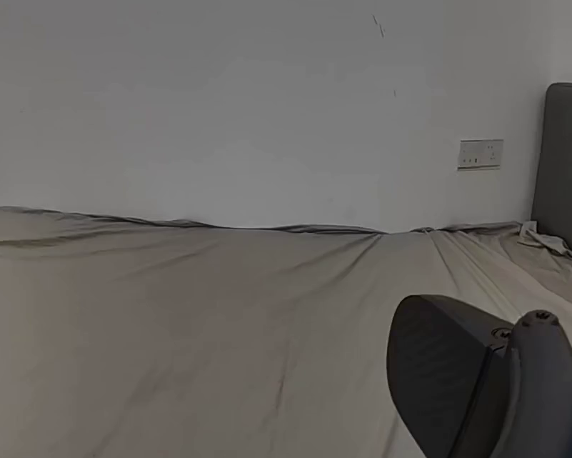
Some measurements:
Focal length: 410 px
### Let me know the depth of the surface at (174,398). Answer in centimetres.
Around 64.6 centimetres

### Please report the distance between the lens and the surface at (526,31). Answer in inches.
Around 45.1 inches

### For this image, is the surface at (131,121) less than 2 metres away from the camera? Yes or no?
Yes

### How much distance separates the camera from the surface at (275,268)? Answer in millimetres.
Around 1101 millimetres

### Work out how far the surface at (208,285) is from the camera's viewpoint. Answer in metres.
Around 0.995 metres

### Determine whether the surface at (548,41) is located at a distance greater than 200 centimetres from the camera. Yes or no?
No

